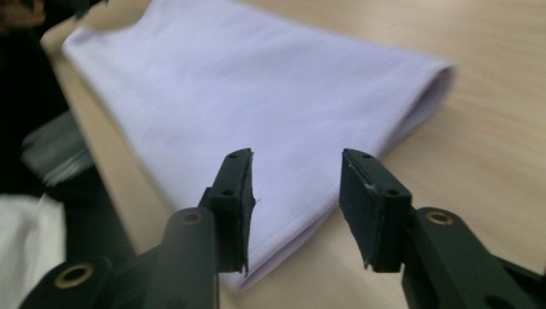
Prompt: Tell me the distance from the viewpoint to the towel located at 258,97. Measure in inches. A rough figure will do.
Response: Depth: 10 in.

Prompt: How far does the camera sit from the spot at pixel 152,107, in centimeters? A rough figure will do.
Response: About 27 cm.

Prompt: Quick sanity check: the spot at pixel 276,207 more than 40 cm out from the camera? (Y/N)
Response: N

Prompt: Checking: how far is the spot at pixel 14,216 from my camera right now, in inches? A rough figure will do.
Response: 11 in or so.

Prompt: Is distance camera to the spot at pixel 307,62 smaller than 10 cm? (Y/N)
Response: N

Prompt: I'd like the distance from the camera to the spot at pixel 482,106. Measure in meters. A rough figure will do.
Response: Roughly 0.19 m.

